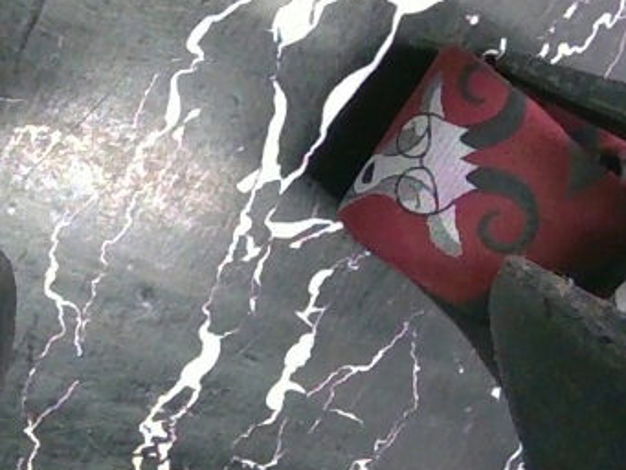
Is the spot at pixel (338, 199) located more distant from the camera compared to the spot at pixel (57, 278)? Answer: Yes
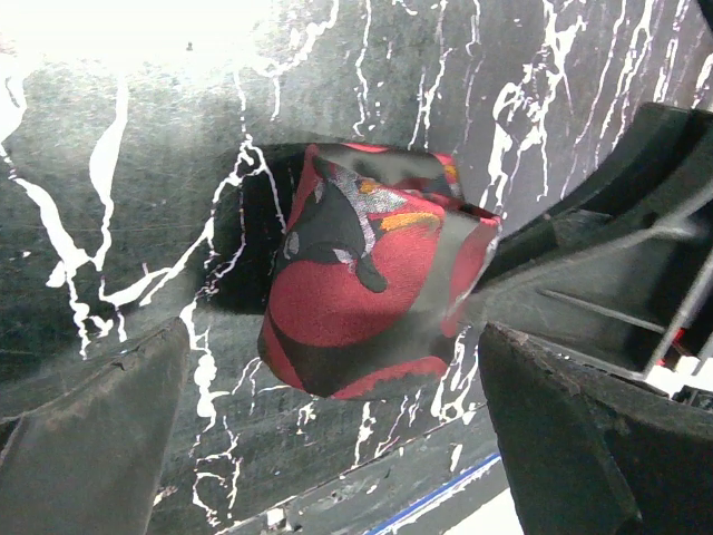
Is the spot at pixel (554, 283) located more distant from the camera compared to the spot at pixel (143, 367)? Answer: Yes
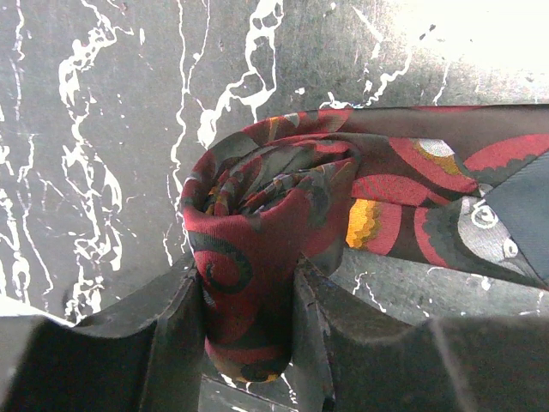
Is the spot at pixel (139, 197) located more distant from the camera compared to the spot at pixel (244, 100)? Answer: Yes
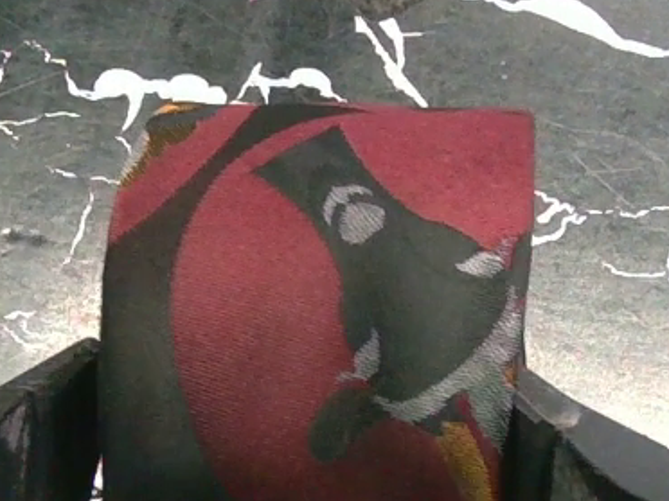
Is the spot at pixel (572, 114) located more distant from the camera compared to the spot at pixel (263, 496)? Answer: Yes
